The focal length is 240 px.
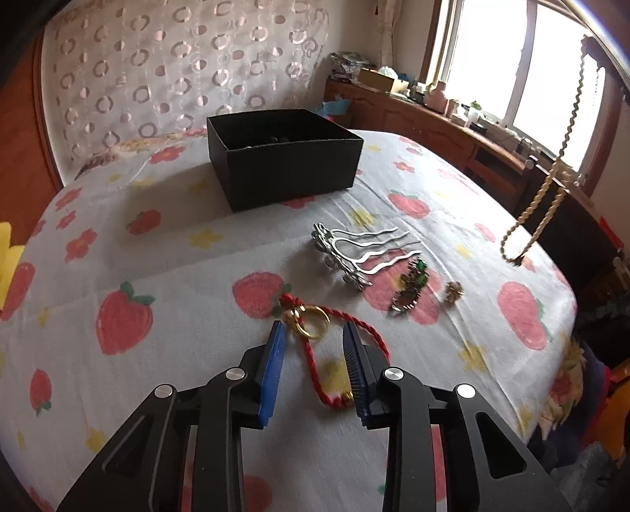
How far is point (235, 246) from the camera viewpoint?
169 millimetres

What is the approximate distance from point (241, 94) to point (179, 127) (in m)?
0.56

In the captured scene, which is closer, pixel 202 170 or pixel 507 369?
pixel 507 369

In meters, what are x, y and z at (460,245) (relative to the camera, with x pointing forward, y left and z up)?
(0.207, -0.144, 0.022)

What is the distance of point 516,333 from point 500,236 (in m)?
0.15

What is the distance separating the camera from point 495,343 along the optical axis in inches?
5.43

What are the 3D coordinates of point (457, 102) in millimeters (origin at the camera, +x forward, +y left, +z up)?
(1111, -943, 1092)

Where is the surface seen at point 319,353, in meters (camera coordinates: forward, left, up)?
(0.125, -0.003, -0.046)

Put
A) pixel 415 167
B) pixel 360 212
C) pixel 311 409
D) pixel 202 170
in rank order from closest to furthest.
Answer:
pixel 311 409
pixel 360 212
pixel 202 170
pixel 415 167

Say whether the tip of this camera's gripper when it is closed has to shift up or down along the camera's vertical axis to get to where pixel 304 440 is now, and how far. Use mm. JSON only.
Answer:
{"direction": "down", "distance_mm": 46}

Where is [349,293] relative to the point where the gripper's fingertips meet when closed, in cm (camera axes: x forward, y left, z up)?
(2.5, -2.3, 1.8)

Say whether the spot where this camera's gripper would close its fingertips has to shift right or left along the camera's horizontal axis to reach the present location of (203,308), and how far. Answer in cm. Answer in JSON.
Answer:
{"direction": "left", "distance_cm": 6.6}

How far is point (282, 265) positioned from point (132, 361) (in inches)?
4.59

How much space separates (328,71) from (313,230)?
7.505 ft

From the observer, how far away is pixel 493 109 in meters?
1.07

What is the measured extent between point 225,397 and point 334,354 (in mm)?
73

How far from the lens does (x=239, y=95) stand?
5.059ft

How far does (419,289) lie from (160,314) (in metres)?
0.17

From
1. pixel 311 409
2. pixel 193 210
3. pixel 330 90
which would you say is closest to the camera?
pixel 311 409

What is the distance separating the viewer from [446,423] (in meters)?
0.06

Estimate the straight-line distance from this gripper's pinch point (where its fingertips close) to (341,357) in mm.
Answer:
21

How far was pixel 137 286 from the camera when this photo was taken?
0.13 m

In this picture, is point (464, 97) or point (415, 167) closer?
point (415, 167)

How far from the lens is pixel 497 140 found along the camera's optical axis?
105.8 cm

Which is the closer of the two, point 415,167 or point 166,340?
point 166,340

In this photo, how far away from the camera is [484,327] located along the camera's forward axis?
14.7cm

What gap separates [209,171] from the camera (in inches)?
9.46
